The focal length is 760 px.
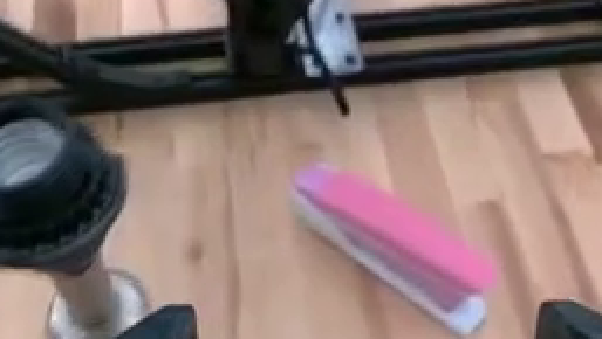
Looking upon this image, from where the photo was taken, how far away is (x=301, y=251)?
58.4 centimetres

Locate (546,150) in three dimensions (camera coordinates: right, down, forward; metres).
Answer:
(0.206, -0.015, 0.639)

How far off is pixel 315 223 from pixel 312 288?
0.053m

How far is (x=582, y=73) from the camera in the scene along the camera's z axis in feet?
2.271

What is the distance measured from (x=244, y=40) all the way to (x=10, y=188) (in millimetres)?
462

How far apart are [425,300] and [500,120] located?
0.197 metres

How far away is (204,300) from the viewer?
561 mm

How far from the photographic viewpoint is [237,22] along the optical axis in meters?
0.638

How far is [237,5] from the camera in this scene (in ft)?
1.970

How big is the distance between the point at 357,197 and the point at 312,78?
169 millimetres

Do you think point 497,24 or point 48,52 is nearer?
point 48,52

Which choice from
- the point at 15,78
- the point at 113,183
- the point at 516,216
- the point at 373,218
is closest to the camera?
the point at 113,183

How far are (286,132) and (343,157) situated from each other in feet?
0.182

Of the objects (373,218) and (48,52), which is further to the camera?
(48,52)

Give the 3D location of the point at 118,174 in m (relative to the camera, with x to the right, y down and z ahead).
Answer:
(-0.055, 0.002, 0.229)

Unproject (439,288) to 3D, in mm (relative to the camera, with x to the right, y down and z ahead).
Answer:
(96, 83, 526)

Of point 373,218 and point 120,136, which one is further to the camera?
point 120,136

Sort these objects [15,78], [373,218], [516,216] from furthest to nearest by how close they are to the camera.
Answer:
[15,78]
[516,216]
[373,218]

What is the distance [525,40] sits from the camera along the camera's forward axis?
0.703 m

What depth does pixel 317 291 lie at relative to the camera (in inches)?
22.16

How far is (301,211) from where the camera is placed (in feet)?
1.948

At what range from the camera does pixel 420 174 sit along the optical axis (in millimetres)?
627

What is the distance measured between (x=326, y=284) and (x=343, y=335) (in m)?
0.043
